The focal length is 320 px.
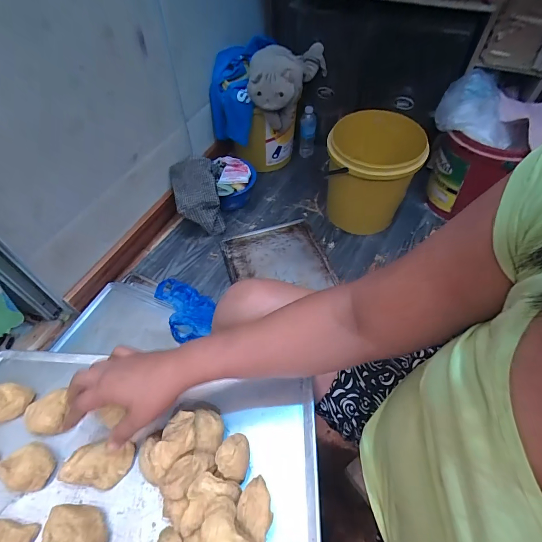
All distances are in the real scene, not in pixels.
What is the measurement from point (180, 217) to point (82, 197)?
334mm

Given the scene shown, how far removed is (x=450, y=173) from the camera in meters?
1.006

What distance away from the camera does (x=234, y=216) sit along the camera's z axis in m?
1.192

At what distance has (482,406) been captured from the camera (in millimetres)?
221

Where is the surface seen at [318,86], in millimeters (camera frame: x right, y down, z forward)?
(167, -649, 1139)

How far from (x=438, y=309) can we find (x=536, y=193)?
4.29 inches

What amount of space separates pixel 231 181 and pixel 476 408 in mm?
1041

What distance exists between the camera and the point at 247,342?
0.359m

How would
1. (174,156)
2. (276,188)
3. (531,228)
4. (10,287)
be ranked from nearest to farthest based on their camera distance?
1. (531,228)
2. (10,287)
3. (174,156)
4. (276,188)

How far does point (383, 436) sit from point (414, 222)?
0.922 m

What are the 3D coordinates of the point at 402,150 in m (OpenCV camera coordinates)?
(0.485, -0.444, 1.192)

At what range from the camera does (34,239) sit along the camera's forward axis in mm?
1056

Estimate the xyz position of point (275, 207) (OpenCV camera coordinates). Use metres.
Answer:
(0.017, -0.235, 1.196)

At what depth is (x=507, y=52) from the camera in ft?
2.960

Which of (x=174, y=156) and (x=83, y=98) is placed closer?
(x=83, y=98)

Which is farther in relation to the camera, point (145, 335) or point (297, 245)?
point (297, 245)

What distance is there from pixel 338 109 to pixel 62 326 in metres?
1.222

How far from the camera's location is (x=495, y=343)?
0.217 metres

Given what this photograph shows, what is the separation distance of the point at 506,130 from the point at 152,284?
111.0 cm

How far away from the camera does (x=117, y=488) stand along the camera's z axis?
0.364m

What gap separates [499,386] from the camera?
0.692ft

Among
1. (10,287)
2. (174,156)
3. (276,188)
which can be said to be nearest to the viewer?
(10,287)
